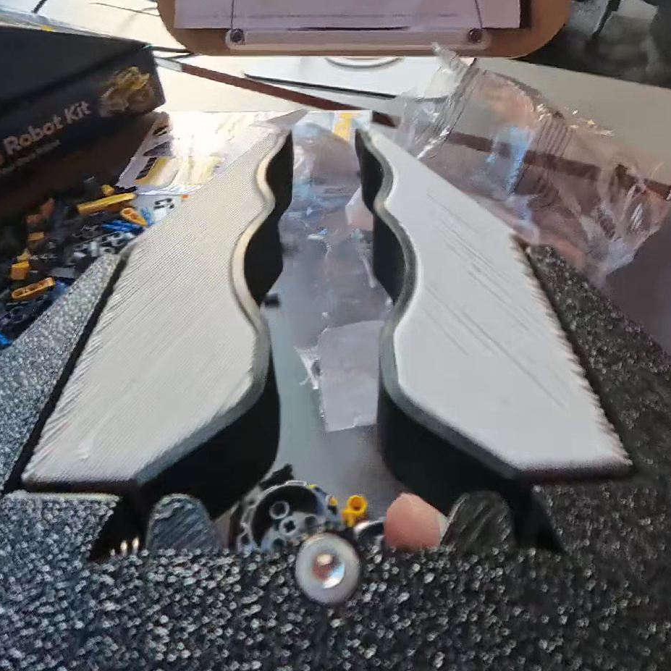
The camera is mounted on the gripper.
What depth would a depth sensor at the camera report for the point at [499, 116]?
28.8 centimetres.
Would you say the point at [619, 95] sits under 20 centimetres away from the camera? Write 1 for yes and 0 for no.
0
In the actual world, the point at [64, 98] is how far from the point at [187, 261]?
41.0 centimetres.
Ranking the point at [599, 26] and the point at [187, 261] by distance from the camera, which comes out farther?
The point at [599, 26].
How far does the point at [590, 53] lie from the point of view of this shot?
196.1 centimetres.
